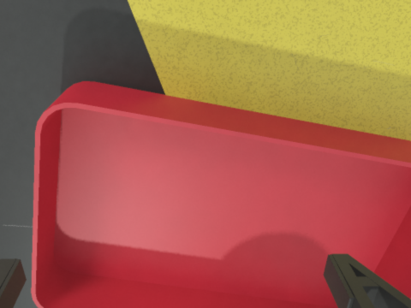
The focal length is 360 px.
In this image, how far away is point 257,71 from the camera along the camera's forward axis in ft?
0.710

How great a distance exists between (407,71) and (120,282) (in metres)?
0.240

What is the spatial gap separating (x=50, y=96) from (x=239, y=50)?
116 mm

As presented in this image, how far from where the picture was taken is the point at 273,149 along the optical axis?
0.236m

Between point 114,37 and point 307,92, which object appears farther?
point 307,92

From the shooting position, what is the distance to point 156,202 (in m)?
0.247

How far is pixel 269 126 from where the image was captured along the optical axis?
206 millimetres

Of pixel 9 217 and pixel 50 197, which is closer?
pixel 50 197

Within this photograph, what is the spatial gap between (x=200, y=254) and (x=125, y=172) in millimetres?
86

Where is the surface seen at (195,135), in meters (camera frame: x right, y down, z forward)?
(-0.006, -0.011, 0.228)

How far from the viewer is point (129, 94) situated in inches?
8.02

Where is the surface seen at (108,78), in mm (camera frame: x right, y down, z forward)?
(-58, -45, 213)

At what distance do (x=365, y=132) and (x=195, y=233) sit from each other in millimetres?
132

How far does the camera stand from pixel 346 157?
0.243 meters

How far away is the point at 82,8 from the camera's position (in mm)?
196

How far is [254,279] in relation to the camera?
0.932 feet

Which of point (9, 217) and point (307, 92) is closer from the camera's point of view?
point (307, 92)

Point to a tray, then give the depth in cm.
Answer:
[223, 204], 25.2 cm
